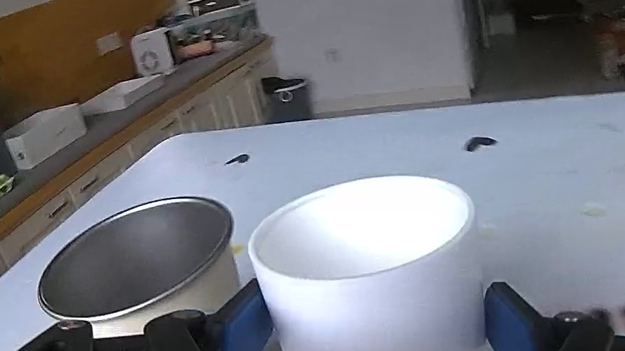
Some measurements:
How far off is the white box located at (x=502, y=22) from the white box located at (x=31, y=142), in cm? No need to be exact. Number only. 339
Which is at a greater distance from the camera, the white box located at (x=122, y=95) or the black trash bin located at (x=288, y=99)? black trash bin
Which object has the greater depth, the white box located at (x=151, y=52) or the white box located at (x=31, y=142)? white box located at (x=151, y=52)
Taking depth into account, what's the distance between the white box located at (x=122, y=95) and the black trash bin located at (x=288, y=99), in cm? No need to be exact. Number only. 100
